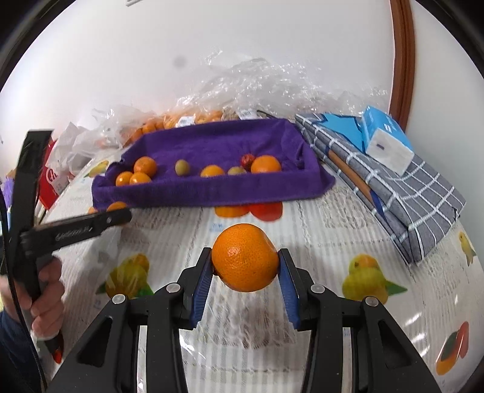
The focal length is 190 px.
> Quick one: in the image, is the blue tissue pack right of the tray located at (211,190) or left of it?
Right.
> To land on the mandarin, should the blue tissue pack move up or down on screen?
Down.
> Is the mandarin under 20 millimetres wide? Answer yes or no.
No.
